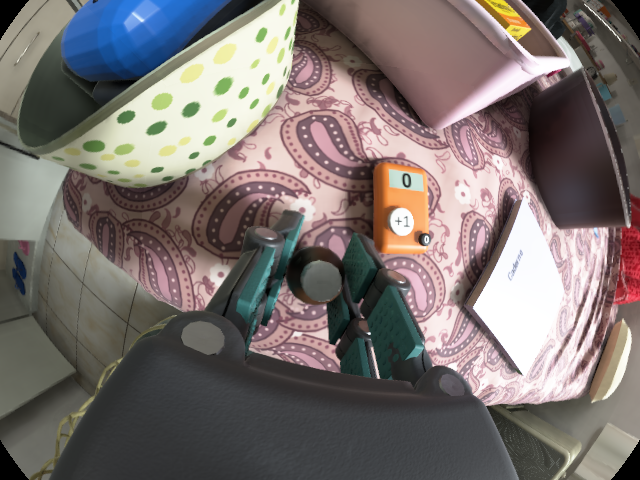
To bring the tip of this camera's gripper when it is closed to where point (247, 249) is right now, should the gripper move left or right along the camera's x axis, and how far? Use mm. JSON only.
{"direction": "left", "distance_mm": 24}

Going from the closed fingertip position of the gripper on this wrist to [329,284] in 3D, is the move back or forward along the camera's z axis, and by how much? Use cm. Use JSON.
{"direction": "back", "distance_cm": 3.1}

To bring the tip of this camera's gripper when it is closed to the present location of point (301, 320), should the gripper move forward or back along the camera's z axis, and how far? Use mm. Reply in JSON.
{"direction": "forward", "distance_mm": 36}

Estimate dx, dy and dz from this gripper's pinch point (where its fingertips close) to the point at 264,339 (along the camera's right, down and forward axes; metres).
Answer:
(-0.042, 0.062, 0.041)

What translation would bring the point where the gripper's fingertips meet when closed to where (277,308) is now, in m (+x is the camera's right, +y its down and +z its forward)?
(-0.029, 0.033, 0.037)

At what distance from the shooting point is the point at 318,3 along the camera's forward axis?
0.519ft

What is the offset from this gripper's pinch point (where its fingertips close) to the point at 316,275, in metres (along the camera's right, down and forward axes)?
(0.001, -0.003, -0.032)

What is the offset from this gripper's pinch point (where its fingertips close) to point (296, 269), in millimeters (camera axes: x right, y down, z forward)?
(-9, -4, -18)

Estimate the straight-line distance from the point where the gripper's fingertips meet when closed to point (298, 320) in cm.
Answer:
5.8

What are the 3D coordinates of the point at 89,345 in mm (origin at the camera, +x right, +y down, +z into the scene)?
(-1117, 511, 603)

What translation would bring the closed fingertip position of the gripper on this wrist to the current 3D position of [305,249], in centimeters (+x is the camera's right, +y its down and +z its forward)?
(-0.5, -1.4, -1.2)

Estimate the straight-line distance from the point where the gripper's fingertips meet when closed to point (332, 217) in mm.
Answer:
59

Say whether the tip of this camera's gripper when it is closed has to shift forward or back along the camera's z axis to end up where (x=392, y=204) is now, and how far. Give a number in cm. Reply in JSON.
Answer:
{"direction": "forward", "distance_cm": 2.9}

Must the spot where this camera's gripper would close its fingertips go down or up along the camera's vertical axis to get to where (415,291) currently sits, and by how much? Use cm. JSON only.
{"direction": "down", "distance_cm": 2.5}

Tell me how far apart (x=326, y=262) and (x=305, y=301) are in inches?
1.07

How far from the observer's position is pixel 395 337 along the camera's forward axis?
6.6 centimetres

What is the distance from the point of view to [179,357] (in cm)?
2.7

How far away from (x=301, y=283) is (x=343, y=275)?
0.081ft

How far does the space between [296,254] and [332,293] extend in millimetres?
31

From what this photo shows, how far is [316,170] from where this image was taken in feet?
0.565
